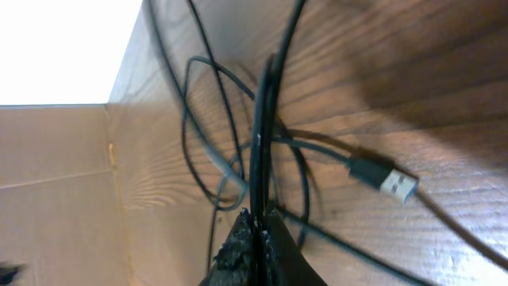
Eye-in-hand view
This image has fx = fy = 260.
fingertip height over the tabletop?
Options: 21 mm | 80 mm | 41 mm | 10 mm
80 mm
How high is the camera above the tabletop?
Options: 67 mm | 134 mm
134 mm
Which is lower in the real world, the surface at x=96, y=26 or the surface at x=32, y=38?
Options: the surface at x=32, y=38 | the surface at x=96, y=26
the surface at x=96, y=26
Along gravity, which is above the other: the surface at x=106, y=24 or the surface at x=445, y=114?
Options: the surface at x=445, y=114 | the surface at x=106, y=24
the surface at x=106, y=24
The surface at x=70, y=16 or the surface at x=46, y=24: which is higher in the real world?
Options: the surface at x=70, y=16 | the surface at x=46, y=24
the surface at x=46, y=24
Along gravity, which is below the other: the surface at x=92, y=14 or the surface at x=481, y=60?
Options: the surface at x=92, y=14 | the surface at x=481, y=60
the surface at x=481, y=60
